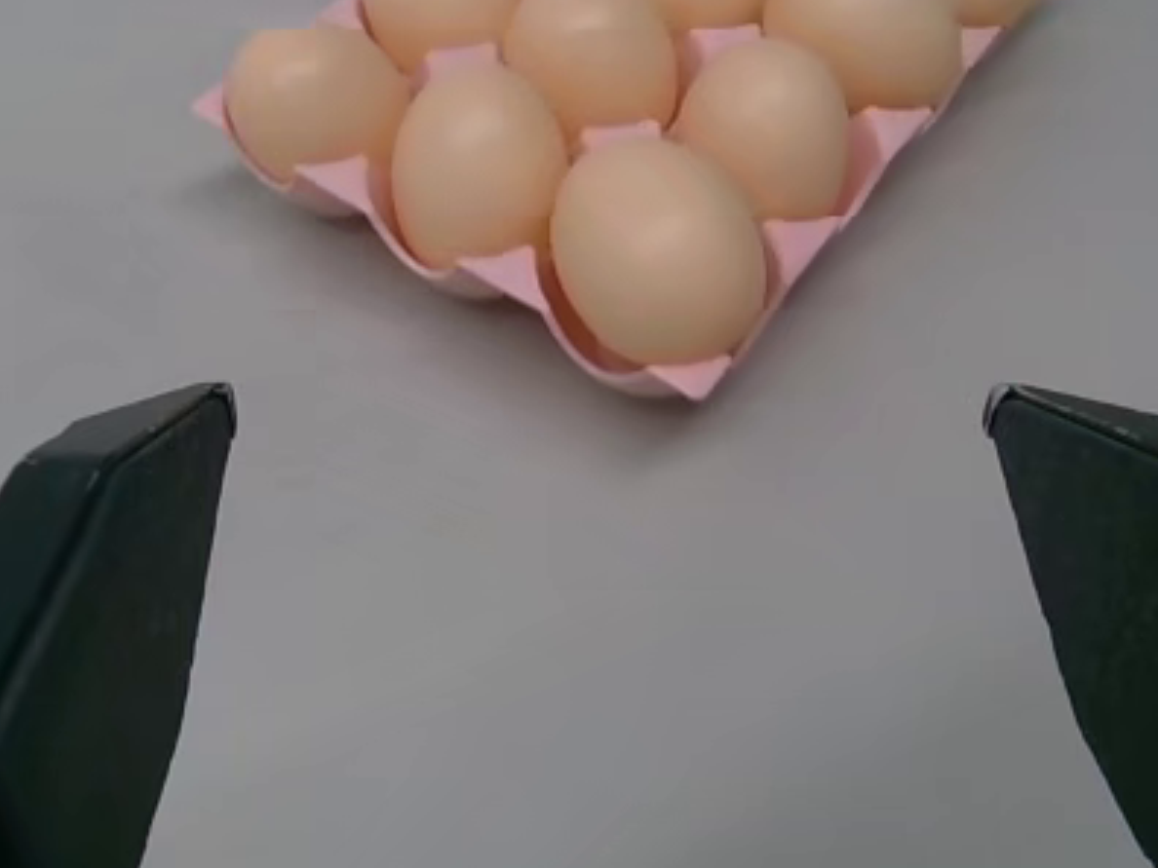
**Need depth of the egg at (656, 241) from the camera. I need it in mm. Leave out the unit.**
213

**Looking at the egg at (656, 241), how wide is it (mm)? Leave out the unit.**
39

